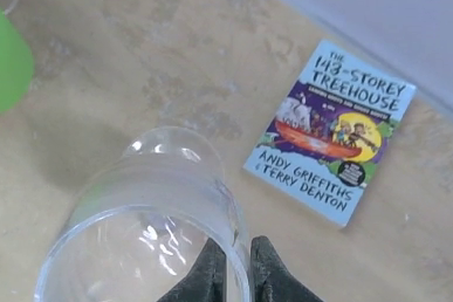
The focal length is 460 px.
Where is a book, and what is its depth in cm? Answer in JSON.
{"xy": [321, 149], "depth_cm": 52.5}
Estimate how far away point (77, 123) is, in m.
0.512
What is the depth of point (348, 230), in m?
0.528
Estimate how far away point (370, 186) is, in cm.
54.5
